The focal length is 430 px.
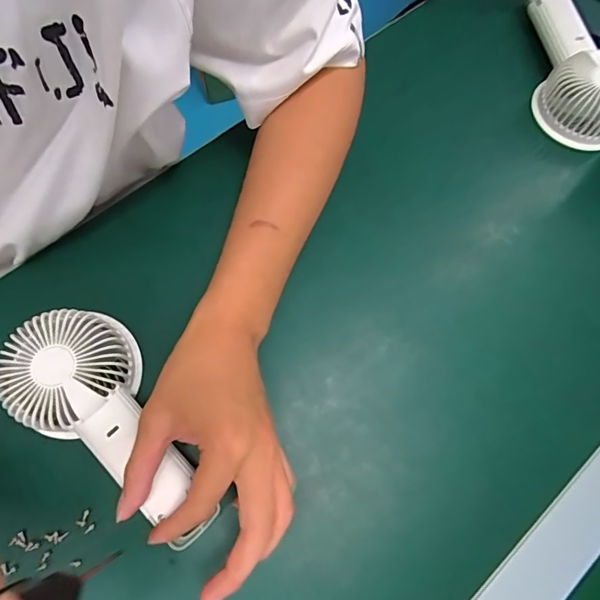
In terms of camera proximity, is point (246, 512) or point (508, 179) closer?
point (246, 512)

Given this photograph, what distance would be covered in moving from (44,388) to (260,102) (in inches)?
9.77

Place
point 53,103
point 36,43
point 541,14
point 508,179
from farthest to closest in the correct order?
point 541,14
point 508,179
point 53,103
point 36,43

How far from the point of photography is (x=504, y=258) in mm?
383

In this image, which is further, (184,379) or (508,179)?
(508,179)

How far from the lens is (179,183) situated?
38.7 cm

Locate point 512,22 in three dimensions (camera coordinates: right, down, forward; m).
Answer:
(0.219, -0.286, 0.455)

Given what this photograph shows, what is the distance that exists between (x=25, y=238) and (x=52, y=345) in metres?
0.093

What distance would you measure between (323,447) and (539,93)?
0.390 metres

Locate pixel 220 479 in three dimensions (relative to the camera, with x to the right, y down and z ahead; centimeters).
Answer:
(-4.5, 9.9, 23.6)

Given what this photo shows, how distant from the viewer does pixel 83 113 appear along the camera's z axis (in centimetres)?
27.2

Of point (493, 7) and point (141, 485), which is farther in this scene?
point (493, 7)

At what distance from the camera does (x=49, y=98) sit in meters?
0.257

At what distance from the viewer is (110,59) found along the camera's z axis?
9.42 inches

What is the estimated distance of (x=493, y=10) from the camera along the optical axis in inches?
18.38

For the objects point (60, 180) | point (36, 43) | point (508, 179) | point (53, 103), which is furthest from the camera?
point (508, 179)

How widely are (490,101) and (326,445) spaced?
363mm

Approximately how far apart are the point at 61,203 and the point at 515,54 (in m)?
0.449

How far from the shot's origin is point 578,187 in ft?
1.314

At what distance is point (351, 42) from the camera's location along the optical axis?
31.9 centimetres

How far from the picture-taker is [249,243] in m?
0.300

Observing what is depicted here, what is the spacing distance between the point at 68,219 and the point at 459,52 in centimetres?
43.0

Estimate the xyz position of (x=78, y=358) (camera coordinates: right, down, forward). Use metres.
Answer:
(-0.146, 0.039, 0.281)
